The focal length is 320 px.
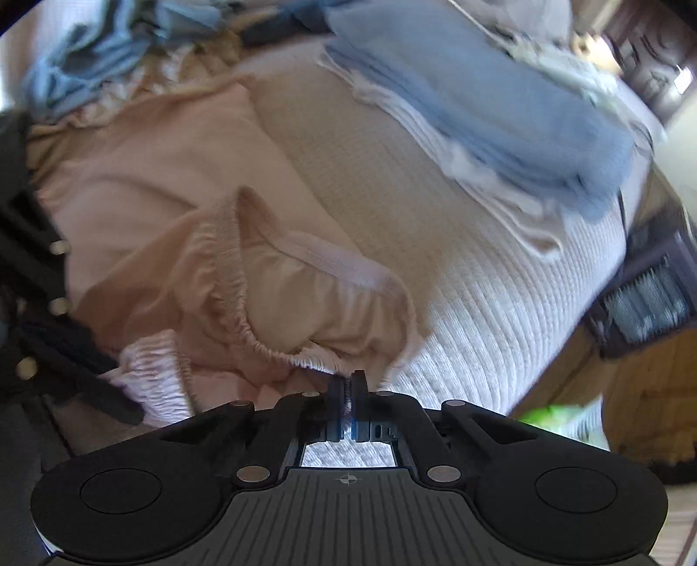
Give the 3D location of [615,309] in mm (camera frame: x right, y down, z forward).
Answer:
(675, 20, 629)

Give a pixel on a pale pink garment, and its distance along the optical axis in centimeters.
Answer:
[153, 174], 19.8 centimeters

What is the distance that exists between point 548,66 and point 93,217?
0.600 m

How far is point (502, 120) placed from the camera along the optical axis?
0.212m

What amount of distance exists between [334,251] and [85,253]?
0.185 metres

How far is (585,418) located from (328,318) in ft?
1.155

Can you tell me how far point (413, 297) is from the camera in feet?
0.679

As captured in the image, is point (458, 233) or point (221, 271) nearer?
point (221, 271)

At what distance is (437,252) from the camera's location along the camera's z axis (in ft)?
0.727

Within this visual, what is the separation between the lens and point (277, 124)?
256 millimetres

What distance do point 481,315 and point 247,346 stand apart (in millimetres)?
154

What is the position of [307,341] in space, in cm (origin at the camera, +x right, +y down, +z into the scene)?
(-2.2, 2.0, 16.2)

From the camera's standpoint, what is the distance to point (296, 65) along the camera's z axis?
1.002ft

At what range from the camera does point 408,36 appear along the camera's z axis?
252 mm

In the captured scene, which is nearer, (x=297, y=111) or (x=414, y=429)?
(x=414, y=429)

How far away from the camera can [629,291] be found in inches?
22.58

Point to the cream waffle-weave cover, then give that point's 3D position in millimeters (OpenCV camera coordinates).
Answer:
(479, 283), at (91, -13, 219)

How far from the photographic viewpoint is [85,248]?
178 mm

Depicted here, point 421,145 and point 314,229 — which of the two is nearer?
point 314,229
